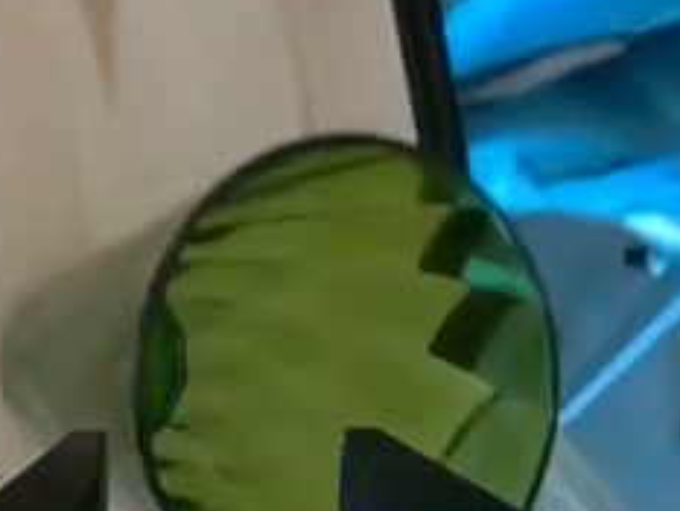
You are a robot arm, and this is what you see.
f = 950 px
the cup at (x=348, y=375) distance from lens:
19 cm.
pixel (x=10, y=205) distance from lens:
29 cm.
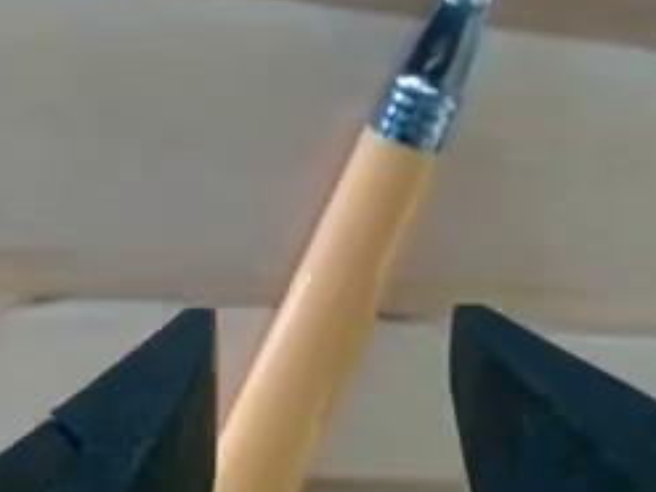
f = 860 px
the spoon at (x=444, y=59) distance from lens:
13 cm.
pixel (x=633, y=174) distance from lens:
15 cm.
